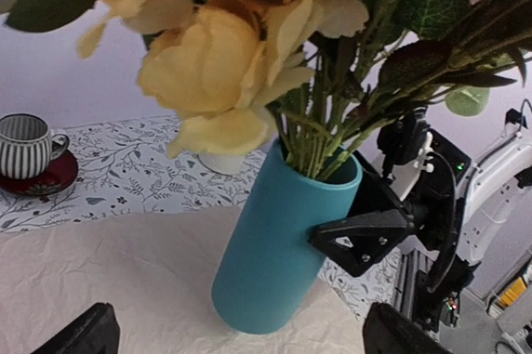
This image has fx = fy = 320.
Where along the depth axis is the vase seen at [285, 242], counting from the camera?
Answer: about 23.0 cm
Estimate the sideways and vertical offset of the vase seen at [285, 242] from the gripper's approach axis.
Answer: 3.3 cm right, 6.5 cm down
